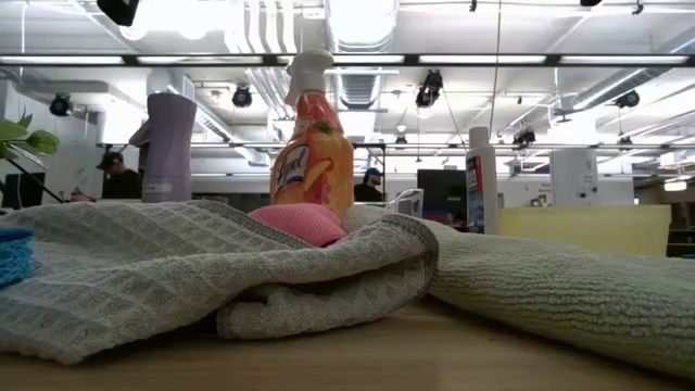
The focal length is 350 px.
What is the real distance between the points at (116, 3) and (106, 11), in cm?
2.9
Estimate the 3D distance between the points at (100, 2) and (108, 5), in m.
0.01
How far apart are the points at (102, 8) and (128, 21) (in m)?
0.03
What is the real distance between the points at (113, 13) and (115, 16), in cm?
0.8
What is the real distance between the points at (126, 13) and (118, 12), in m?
0.03
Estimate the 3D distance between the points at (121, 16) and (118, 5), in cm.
3.0
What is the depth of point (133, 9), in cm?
48.2
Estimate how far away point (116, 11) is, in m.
0.46
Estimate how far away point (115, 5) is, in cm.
47.3
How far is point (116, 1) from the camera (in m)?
0.47
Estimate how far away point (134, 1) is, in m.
0.48
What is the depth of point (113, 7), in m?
0.47
